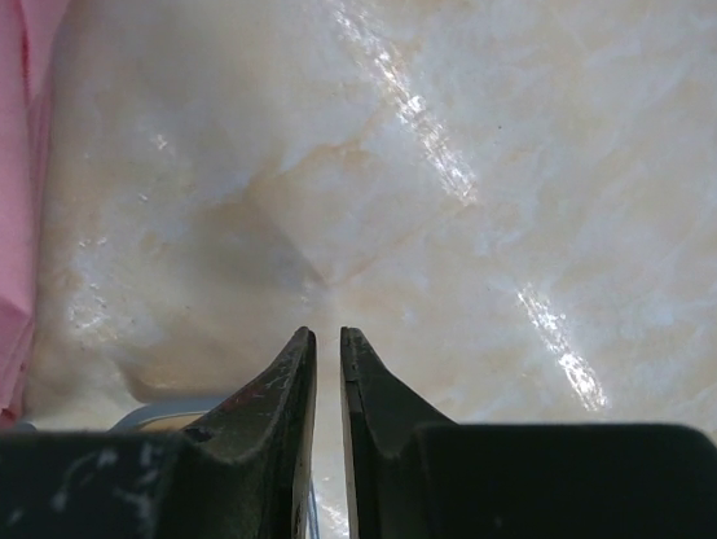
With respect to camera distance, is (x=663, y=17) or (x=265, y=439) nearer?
(x=265, y=439)

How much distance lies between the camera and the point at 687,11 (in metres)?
0.146

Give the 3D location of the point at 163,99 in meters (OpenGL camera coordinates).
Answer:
(-0.051, 0.044, -0.130)

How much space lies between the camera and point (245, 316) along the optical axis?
0.164 m

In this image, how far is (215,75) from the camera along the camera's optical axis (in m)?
0.130

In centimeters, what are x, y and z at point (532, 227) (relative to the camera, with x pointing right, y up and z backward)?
(5.7, 1.4, -16.9)

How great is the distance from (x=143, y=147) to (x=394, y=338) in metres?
0.101

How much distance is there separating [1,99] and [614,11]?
0.507 ft

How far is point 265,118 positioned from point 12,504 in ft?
0.395

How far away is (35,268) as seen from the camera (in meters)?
0.132

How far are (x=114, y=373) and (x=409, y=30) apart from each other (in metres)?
0.139

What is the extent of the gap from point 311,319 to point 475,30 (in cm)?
9.9

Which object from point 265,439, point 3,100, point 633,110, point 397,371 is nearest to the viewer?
point 265,439

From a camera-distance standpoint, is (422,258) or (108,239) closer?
(108,239)

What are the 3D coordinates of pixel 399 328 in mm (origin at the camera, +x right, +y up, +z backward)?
(14, -20, -177)

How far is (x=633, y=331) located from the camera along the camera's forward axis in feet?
0.653

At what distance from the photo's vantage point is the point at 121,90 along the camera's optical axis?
0.416ft

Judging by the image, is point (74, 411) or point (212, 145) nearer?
point (212, 145)

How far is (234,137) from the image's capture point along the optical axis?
0.452 ft

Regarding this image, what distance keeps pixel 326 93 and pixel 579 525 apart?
126 mm

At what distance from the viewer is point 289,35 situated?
0.129 meters

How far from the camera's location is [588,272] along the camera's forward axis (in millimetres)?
182

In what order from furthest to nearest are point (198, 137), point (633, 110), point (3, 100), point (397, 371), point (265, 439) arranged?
point (397, 371), point (633, 110), point (198, 137), point (3, 100), point (265, 439)
